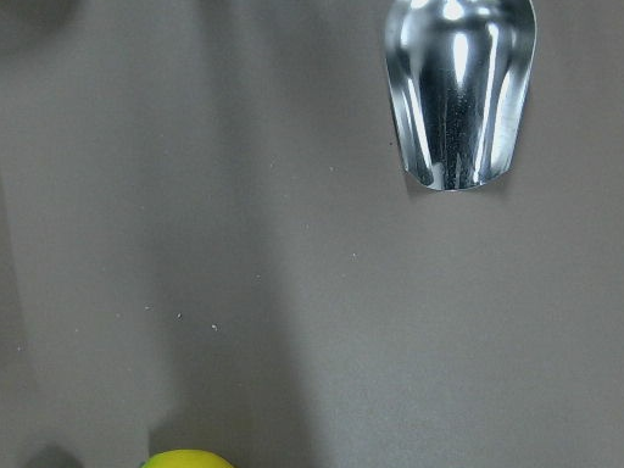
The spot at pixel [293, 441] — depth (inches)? Its depth is about 16.1 in.
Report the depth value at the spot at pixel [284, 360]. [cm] Approximately 40.8 cm.
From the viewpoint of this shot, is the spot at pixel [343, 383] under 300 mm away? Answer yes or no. no
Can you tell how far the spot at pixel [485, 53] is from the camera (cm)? 35.9 cm.
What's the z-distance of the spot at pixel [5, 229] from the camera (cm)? That's 42.5 cm.
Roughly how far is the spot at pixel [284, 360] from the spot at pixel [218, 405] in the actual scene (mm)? Looks like 58 mm.
